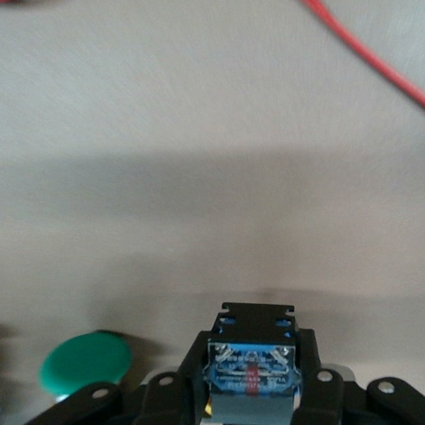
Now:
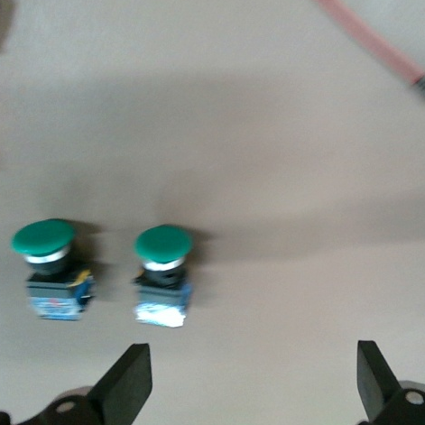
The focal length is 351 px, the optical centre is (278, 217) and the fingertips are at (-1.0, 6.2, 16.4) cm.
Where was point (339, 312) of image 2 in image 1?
out of view
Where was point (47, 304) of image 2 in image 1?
out of view
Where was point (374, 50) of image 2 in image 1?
[415, 101]
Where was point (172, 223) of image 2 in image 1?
[110, 328]
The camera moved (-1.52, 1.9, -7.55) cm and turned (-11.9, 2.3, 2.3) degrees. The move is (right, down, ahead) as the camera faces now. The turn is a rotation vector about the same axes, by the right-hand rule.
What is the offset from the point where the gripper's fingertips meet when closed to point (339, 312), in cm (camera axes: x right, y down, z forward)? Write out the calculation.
In image 1: out of view, so can't triangulate
Depth by eye ~ 30.9 cm
Right of the camera = (x - centre x) * depth / focal length = (339 - 278) * 30.9 / 351 = 5.4 cm
Down from the camera = (y - centre y) * depth / focal length = (312 - 217) * 30.9 / 351 = 8.4 cm
Offset = (right, down, depth) - fingertips = (5.4, 8.4, 30.9) - (-1.0, 6.2, 16.4) = (6.4, 2.2, 14.5) cm
Between the fingers? no
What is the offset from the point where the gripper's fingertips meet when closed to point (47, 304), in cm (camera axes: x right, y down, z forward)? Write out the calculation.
In image 1: out of view, so can't triangulate
Depth by eye ~ 27.1 cm
Right of the camera ~ -18.0 cm
Down from the camera ~ 6.8 cm
Offset = (right, down, depth) - fingertips = (-18.0, 6.8, 27.1) - (-1.0, 6.2, 16.4) = (-17.0, 0.6, 10.7) cm
Between the fingers? no
